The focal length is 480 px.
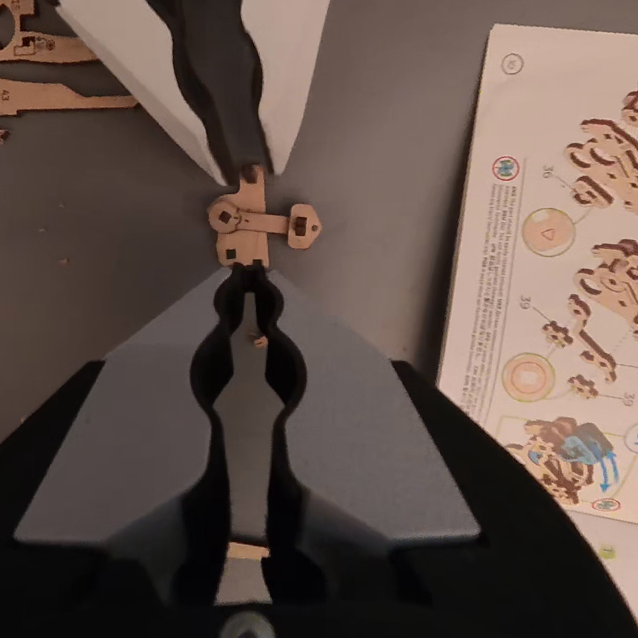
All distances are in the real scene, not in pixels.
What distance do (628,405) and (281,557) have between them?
0.406 ft

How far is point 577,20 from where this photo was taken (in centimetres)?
15.9

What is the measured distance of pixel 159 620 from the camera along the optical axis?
0.05 metres

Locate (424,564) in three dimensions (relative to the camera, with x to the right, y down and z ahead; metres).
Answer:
(0.012, 0.031, 0.064)

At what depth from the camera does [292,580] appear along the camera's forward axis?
0.591 ft

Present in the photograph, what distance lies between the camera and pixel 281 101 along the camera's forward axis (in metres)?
0.13

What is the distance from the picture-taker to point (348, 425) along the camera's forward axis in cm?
8.3

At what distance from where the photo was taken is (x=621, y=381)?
6.22 inches

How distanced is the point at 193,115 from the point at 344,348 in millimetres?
75

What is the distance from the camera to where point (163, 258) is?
0.17m

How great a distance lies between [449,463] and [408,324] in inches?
3.76

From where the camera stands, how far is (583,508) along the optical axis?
17.4 centimetres

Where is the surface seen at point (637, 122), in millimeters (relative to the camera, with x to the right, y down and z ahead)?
(94, -60, 160)

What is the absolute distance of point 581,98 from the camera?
0.525 feet

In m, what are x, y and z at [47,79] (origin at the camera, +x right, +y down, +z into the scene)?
(-0.099, -0.085, 0.159)
